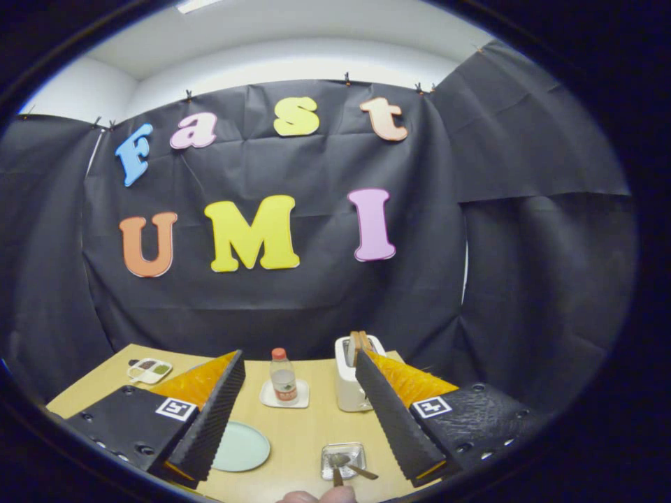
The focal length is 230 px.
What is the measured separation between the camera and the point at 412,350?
88.2cm

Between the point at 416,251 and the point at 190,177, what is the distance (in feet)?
3.330

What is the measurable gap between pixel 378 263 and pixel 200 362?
2.700 feet

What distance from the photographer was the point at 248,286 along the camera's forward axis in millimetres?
802

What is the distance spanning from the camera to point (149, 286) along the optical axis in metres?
0.726

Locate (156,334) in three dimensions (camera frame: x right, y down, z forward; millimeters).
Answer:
(-810, 453, 726)

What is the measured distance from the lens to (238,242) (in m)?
0.798

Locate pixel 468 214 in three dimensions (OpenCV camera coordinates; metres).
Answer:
(0.585, -0.184, 0.840)

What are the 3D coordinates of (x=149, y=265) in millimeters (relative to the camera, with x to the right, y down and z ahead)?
(-796, 69, 725)

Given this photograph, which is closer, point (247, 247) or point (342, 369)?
point (342, 369)

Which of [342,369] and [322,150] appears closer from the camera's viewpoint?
[342,369]

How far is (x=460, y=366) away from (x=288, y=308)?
87.4cm

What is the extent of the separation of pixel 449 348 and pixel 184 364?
1.156 m

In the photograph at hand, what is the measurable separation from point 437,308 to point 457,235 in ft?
1.188

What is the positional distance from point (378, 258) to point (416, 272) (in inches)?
7.15

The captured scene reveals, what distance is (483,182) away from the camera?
0.690 m

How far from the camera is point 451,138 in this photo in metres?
0.799

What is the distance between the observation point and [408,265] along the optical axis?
880 mm

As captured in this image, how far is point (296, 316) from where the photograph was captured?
82.6 cm

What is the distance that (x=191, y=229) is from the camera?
2.514ft
